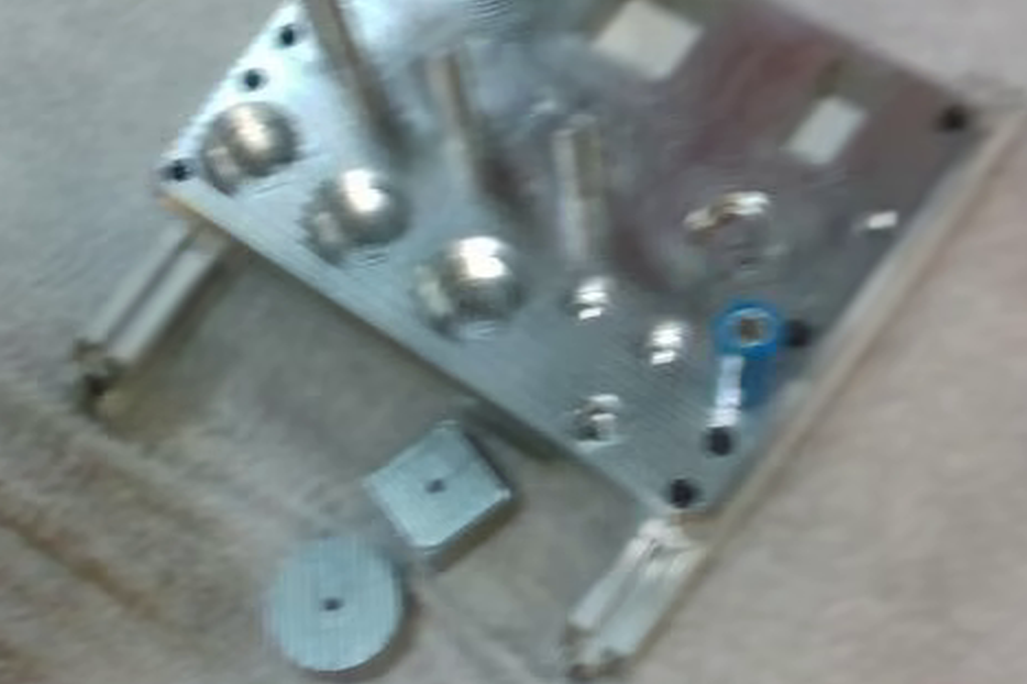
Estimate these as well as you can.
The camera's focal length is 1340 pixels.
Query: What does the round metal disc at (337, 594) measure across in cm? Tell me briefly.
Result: About 4.9 centimetres.
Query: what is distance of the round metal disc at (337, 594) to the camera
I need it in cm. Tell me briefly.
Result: Somewhere near 47.8 centimetres.
